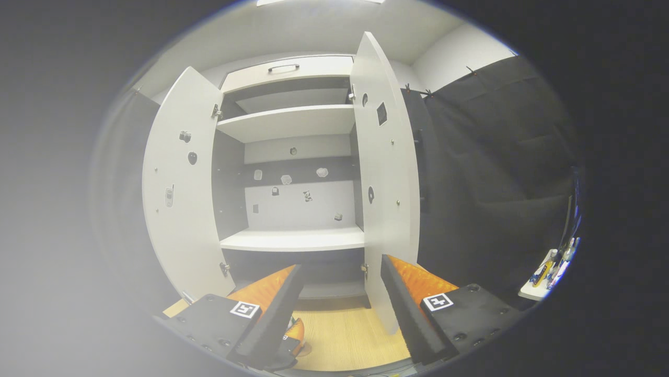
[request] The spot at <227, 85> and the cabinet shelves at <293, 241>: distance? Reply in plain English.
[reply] That's roughly 766 millimeters.
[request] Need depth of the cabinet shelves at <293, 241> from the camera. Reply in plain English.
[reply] Maybe 578 millimeters.
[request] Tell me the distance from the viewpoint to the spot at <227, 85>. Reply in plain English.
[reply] Estimated at 435 millimeters.
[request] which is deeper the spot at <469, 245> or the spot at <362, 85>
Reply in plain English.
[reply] The spot at <469, 245> is further.
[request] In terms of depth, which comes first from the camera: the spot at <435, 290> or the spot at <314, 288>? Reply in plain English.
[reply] Pretty sure it's the spot at <435, 290>.
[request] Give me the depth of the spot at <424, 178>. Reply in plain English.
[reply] 1037 millimeters or so.
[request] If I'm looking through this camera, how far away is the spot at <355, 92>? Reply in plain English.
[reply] Close to 447 millimeters.
